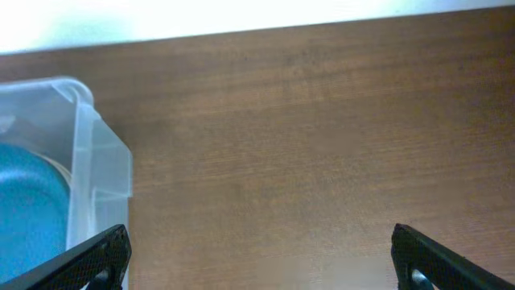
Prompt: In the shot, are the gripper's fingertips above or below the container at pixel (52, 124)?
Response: below

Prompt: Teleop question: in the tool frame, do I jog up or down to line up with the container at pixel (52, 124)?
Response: down

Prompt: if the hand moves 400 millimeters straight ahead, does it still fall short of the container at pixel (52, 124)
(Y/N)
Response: N

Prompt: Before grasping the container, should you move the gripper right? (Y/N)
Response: N

